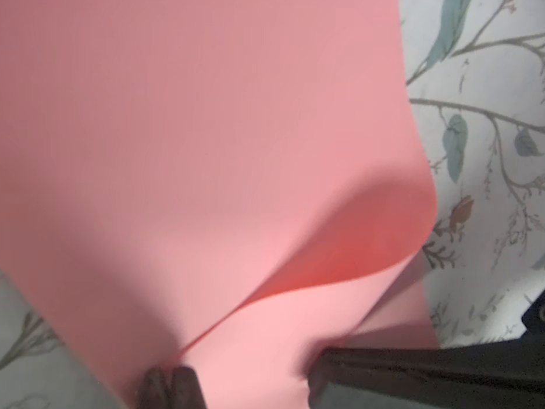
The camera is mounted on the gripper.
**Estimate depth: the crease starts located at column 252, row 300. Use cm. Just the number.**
10.3

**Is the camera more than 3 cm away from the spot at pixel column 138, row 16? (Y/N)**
Y

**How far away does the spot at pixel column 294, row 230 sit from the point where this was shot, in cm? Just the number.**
10.3

